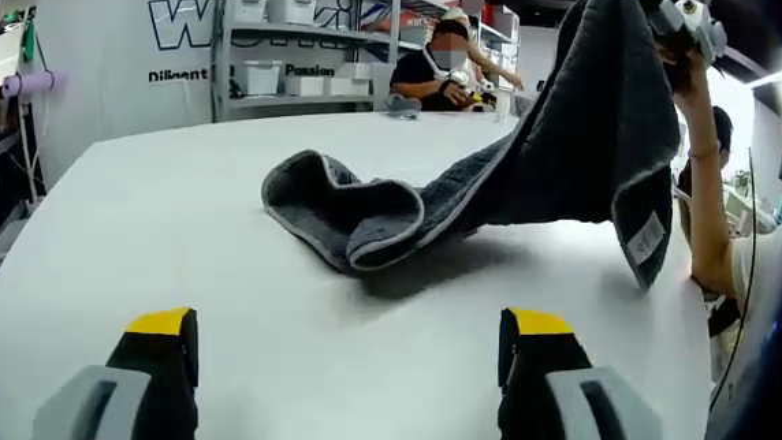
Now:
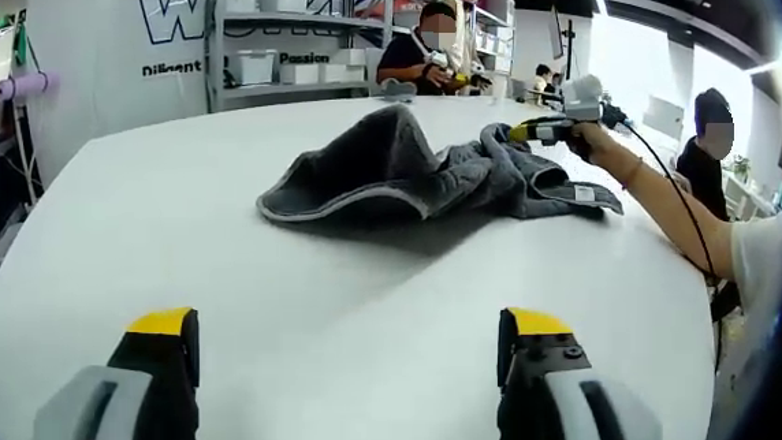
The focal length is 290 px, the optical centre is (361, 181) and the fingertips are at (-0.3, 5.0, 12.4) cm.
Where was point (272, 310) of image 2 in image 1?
[275, 315]
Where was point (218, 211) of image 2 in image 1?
[222, 217]
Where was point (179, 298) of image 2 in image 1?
[180, 299]
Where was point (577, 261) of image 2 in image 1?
[579, 272]
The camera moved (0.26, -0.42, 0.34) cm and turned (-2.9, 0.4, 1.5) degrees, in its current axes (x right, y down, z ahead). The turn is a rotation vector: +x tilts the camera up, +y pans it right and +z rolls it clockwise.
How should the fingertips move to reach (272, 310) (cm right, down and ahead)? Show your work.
In image 1: (275, 315)
Lens distortion: too large to triangulate
Depth ≈ 18.0 cm
Right of the camera ≈ -6.1 cm
Down from the camera ≈ 9.0 cm
Offset = (right, down, depth) - fingertips = (-6.1, 9.0, 18.0) - (-0.3, 5.0, 12.4) = (-5.8, 4.0, 5.6) cm
Between the fingers? no
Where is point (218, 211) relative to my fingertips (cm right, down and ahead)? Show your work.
In image 1: (222, 217)
Lens distortion: small
With the camera's turn undone = (222, 217) rotated by (2.9, -0.4, -1.5) degrees = (221, 206)
Parallax in y = 206 - 211 = -5 px, too small to triangulate
Depth ≈ 29.7 cm
Right of the camera ≈ -16.1 cm
Down from the camera ≈ 3.3 cm
Offset = (right, down, depth) - fingertips = (-16.1, 3.3, 29.7) - (-0.3, 5.0, 12.4) = (-15.8, -1.7, 17.3) cm
Between the fingers? no
